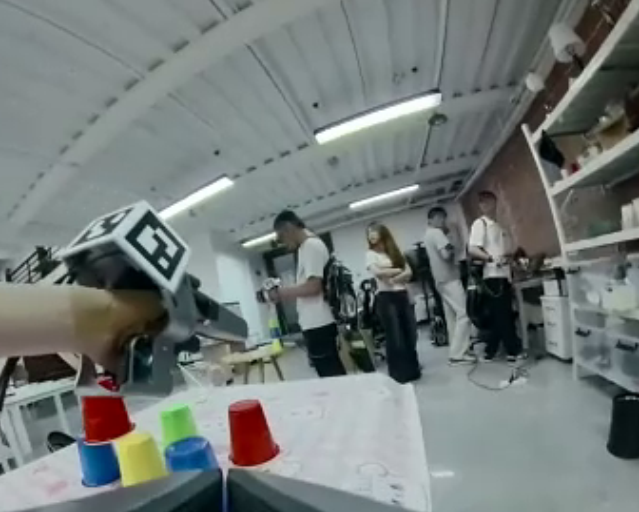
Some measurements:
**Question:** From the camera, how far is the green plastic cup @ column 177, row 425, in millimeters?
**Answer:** Roughly 337 millimeters from the viewpoint.

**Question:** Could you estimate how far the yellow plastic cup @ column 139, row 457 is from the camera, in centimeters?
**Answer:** 21.7 centimeters from the camera.

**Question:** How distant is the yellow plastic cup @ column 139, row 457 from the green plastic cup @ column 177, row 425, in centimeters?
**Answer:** Approximately 12.5 centimeters.

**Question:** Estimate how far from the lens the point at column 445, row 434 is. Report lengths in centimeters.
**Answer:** The depth is 169.1 centimeters.

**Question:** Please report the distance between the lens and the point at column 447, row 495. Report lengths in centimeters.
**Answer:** Depth: 111.5 centimeters.

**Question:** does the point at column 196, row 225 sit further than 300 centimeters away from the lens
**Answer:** Yep.

